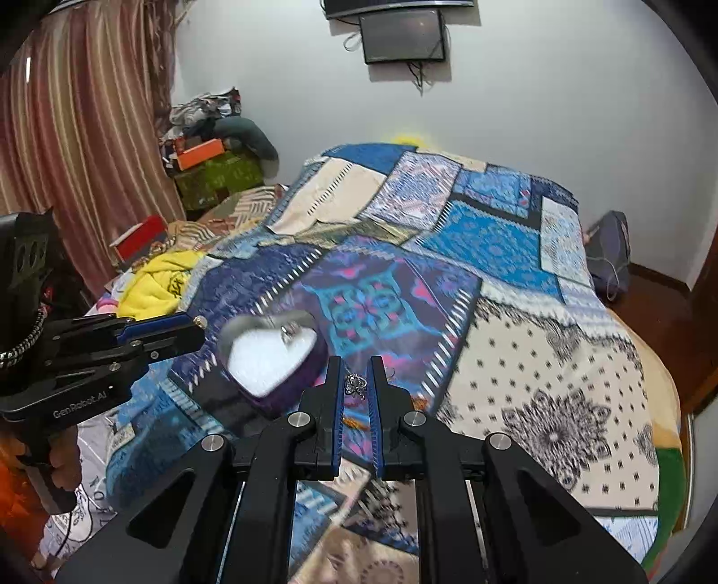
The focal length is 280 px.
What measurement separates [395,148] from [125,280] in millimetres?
969

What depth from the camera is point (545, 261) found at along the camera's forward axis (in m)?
0.443

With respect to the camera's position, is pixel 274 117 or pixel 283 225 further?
pixel 274 117

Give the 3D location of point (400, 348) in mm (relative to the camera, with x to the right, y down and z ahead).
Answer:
(48, 49, 256)

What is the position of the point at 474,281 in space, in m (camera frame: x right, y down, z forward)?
(0.150, -0.018, 0.310)

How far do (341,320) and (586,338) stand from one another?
0.273 metres

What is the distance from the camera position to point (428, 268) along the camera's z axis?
0.330 m

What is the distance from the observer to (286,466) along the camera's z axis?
0.060 meters

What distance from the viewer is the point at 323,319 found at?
29.4 cm

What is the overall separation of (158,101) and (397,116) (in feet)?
5.759

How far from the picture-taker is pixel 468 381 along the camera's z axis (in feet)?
0.748

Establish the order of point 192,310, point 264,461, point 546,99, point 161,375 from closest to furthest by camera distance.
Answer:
point 264,461
point 161,375
point 192,310
point 546,99

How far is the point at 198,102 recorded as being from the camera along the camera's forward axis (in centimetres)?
122.7

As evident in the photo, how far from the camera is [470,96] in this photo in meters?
0.975

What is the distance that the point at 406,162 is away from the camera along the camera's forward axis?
688 millimetres

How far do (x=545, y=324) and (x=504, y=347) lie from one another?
0.203 ft

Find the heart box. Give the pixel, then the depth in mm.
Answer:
[269,359], 234 mm

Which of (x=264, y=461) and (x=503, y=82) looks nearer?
(x=264, y=461)

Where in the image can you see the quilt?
(493, 234)
